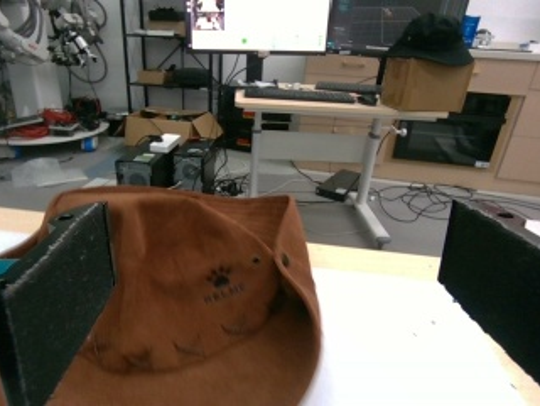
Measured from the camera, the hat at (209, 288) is 0.3 meters away.
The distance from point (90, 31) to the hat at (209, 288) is 3.2 meters.
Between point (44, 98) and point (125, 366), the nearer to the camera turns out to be point (125, 366).
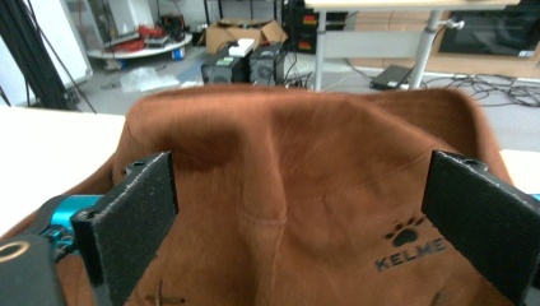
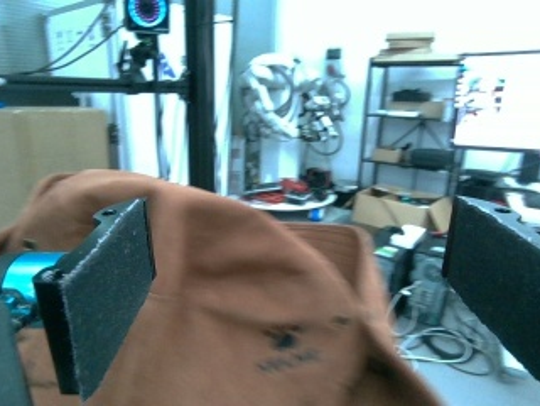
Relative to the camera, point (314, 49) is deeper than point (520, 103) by 2.0 meters.
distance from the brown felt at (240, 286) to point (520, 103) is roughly 1.6 meters
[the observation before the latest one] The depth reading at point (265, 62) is 1.5 meters.
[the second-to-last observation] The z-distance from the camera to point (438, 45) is 2.2 meters.
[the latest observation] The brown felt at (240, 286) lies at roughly 0.2 meters from the camera.
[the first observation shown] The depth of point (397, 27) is 1.7 meters.
